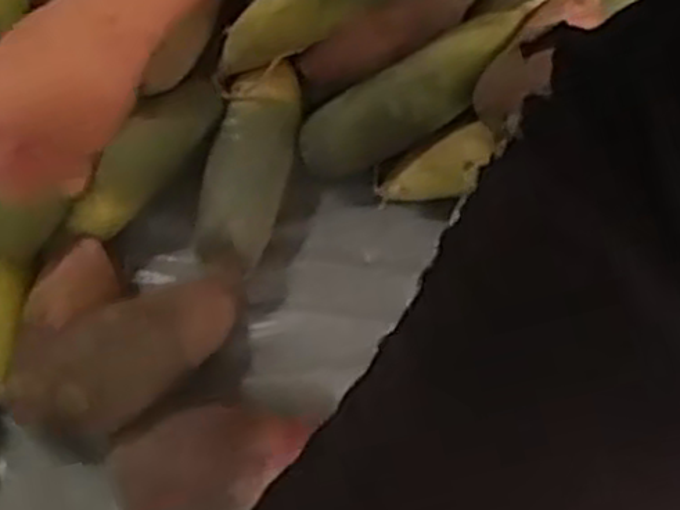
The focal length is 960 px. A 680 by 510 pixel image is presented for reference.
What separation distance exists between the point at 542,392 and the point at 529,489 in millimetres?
33

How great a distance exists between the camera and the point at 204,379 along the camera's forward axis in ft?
2.290

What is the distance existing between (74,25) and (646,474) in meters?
0.287

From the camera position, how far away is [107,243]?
736 millimetres

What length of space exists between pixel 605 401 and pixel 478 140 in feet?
1.343

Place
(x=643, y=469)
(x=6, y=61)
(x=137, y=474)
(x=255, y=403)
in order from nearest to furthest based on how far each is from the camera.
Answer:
(x=643, y=469), (x=6, y=61), (x=137, y=474), (x=255, y=403)

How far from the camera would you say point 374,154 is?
0.727 metres

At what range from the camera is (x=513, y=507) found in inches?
12.51

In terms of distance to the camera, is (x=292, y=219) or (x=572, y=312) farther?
(x=292, y=219)

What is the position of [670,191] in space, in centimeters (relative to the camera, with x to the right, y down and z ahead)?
(12.3, -2.3, 35.9)

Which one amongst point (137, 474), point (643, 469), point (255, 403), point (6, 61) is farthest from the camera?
point (255, 403)

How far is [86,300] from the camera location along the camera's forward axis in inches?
26.74

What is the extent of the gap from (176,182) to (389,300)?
0.186m

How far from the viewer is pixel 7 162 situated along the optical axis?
18.63 inches

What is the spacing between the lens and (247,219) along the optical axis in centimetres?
71.7

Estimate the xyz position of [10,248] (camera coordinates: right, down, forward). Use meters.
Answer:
(-0.234, -0.004, 0.684)

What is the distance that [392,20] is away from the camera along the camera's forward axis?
2.379 feet

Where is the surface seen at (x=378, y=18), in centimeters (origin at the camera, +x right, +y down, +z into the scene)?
(2.9, -17.5, 71.5)

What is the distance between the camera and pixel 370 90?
2.333ft

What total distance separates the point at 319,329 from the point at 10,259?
229 mm

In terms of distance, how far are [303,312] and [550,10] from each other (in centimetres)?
29.4

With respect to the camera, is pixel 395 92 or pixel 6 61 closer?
pixel 6 61

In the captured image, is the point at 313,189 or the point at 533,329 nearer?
the point at 533,329
